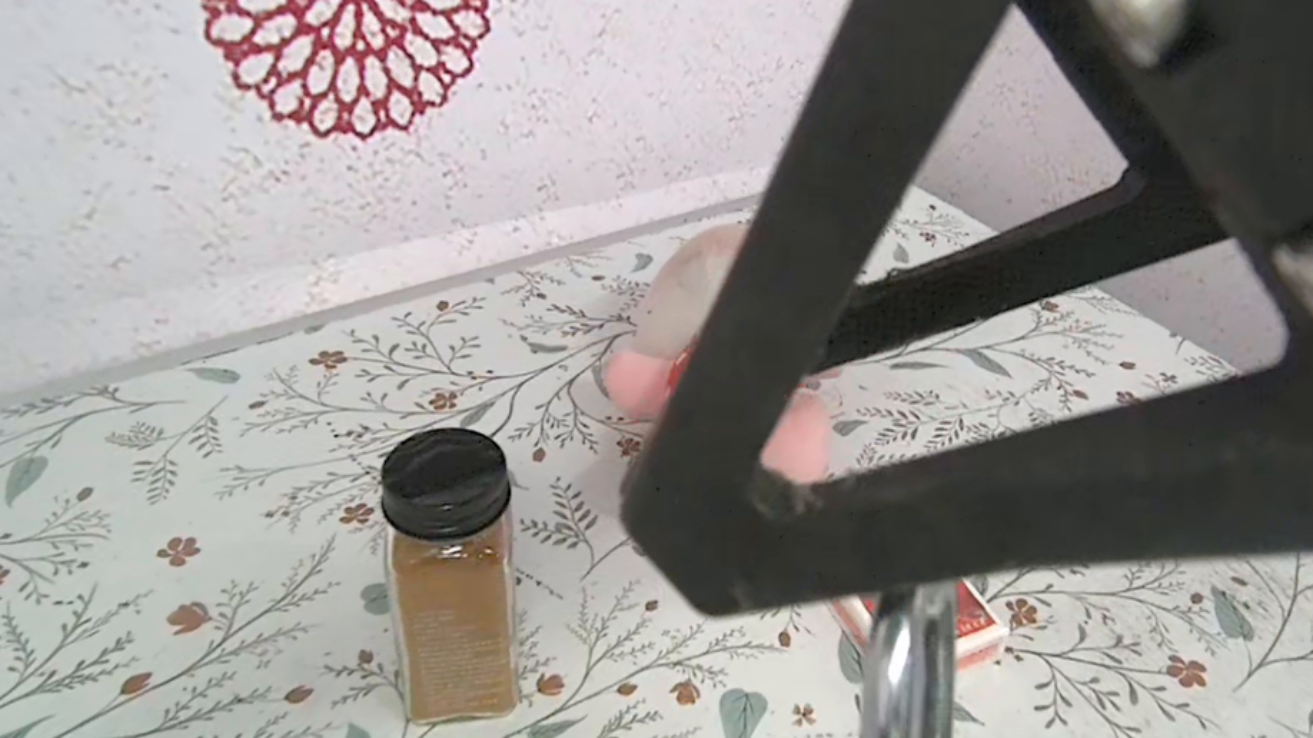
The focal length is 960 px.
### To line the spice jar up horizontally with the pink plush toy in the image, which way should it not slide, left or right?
left

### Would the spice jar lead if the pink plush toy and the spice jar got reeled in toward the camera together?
yes

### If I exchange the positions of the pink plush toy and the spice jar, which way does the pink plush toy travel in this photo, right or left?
left

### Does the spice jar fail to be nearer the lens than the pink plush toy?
no

